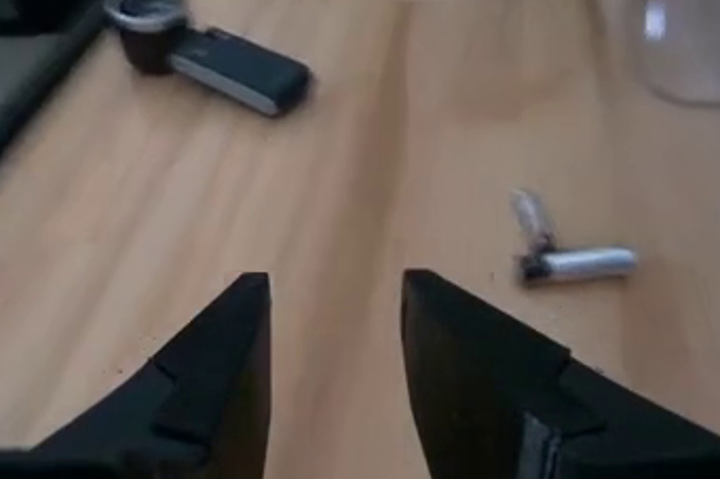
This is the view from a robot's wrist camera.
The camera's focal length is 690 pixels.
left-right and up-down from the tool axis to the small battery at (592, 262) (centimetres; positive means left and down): (-13.9, 8.3)
